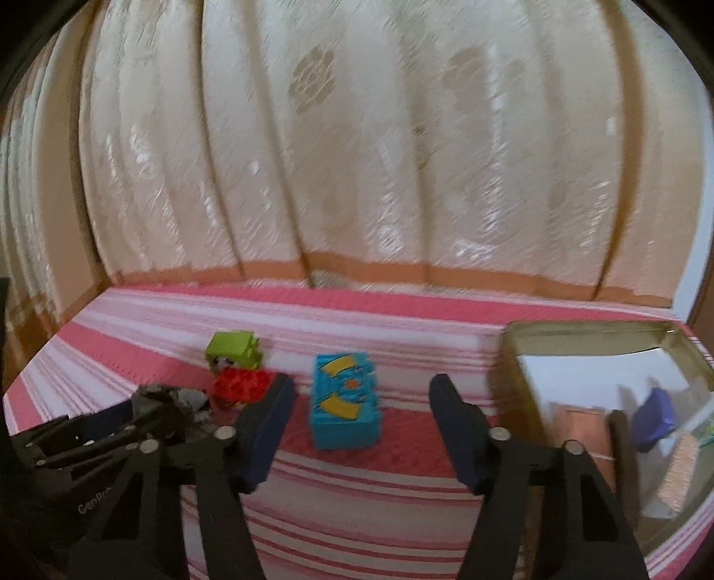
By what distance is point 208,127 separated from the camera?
0.760 feet

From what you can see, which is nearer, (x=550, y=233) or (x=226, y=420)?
(x=226, y=420)

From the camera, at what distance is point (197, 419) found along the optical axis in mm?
158

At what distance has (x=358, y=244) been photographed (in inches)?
12.66

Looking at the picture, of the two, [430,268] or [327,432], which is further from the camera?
[430,268]

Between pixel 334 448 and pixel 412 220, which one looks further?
pixel 412 220

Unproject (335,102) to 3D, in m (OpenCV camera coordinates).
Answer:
(-0.026, -0.214, 0.229)

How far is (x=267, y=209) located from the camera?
0.964ft

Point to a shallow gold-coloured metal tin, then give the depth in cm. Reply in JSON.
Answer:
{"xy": [513, 357], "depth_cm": 16.1}

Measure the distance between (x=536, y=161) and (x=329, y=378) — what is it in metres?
0.30

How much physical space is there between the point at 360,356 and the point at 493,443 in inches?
5.32

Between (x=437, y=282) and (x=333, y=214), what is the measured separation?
154mm

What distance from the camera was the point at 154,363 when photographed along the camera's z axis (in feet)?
0.75

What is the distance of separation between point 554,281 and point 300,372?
339mm

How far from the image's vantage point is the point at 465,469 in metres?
0.07

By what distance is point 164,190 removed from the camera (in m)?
0.30

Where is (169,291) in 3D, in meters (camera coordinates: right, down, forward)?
(-0.312, -0.026, 0.371)

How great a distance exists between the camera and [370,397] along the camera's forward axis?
16.4 centimetres

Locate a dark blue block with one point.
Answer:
(656, 415)
